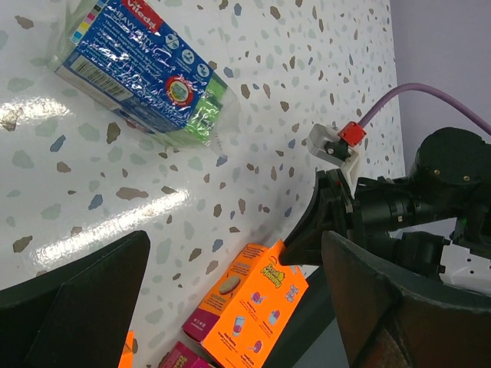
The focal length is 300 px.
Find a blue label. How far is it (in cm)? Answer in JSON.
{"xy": [143, 67], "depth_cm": 21.8}
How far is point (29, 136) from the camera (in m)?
0.232
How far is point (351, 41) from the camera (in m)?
0.553
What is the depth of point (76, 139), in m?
0.254
